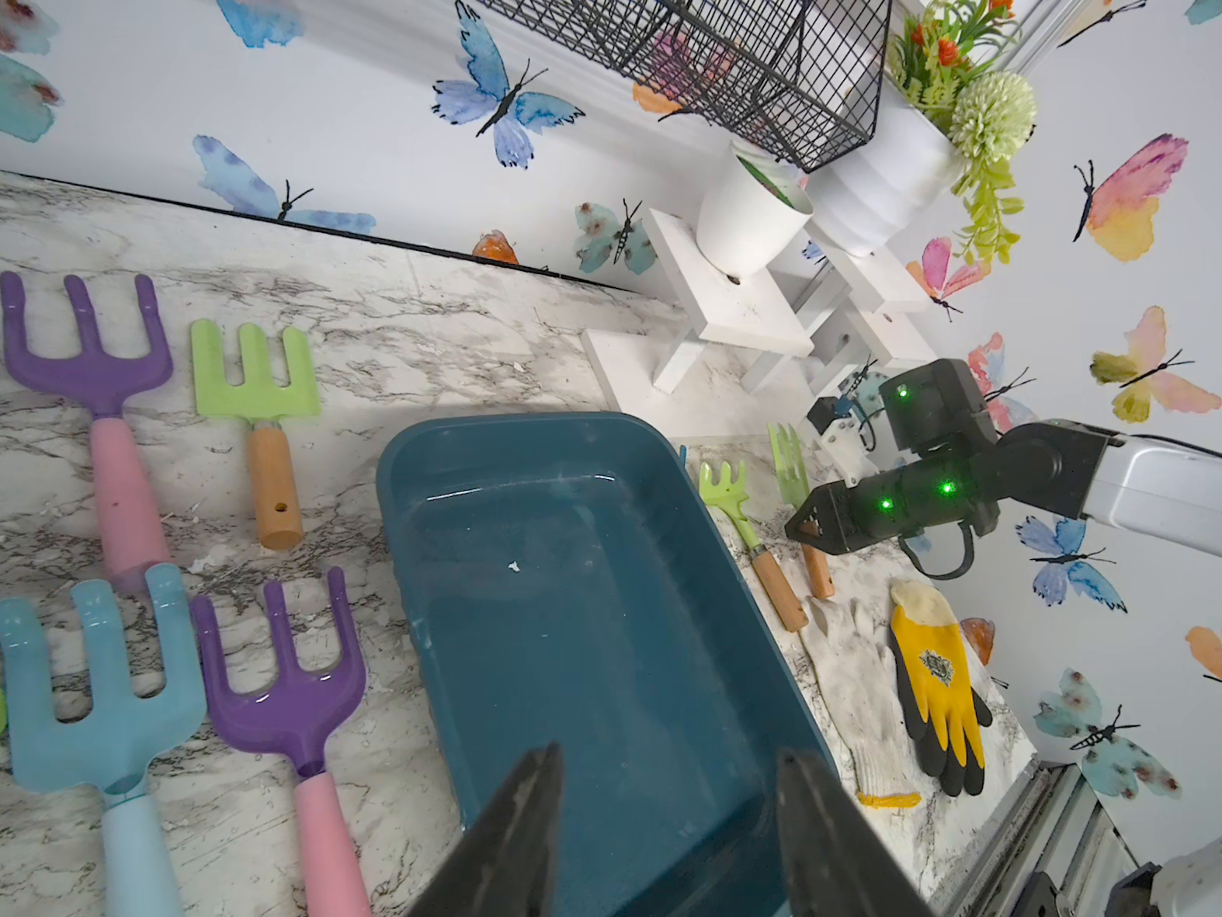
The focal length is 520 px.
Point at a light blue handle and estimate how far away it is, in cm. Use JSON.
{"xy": [139, 859], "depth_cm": 22.6}
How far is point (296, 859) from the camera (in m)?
0.264
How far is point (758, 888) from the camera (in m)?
0.329
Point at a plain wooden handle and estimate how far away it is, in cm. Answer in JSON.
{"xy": [780, 593], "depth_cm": 53.6}
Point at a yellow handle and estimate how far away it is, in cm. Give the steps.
Location: (273, 483)
Endpoints: (266, 424), (282, 549)
Size in pixels = √((282 − 266)² + (549 − 424)²) = 126 px
Actual size ≈ 8.4 cm
Distance from the camera = focal length × actual size / size in pixels = 520 × 8.4 / 126 = 34.7 cm
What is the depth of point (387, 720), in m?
0.316
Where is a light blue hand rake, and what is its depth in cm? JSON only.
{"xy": [102, 748], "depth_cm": 24.5}
